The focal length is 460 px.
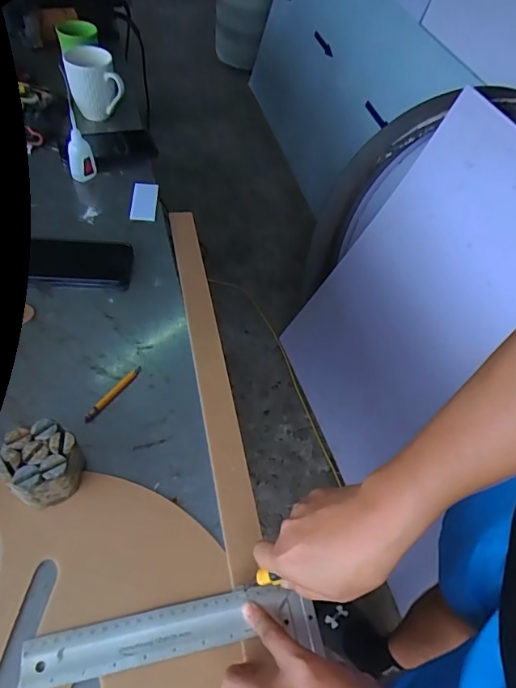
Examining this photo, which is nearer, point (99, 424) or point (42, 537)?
point (42, 537)

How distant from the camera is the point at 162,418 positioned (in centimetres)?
54.2

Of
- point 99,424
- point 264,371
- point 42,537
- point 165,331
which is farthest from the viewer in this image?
point 264,371

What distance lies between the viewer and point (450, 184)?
1038mm

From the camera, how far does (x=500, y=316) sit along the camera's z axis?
956 mm

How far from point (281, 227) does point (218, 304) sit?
0.549 metres

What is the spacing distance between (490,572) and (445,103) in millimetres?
1008

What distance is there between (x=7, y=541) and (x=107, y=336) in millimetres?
256

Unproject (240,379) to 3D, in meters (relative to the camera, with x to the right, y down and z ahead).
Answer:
(-0.054, 0.109, 1.432)

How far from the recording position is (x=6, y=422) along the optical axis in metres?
0.513

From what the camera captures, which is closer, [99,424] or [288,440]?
[99,424]

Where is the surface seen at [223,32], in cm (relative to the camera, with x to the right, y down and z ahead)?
(-16.9, -153.2, 227.1)

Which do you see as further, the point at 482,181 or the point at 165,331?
the point at 482,181

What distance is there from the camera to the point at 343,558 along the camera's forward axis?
0.350 m

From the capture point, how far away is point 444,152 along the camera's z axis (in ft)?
3.437

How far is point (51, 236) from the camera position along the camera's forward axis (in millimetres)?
679

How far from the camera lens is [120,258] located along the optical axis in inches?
26.48

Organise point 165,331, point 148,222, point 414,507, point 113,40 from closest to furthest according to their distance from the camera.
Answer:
point 414,507 < point 165,331 < point 148,222 < point 113,40

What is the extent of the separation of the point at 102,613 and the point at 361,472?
92.1 cm

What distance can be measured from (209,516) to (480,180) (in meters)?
0.896

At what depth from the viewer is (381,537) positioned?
0.343m

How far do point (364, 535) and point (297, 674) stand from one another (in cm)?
11.7

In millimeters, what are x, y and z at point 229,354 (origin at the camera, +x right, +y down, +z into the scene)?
(-92, 33, 1483)
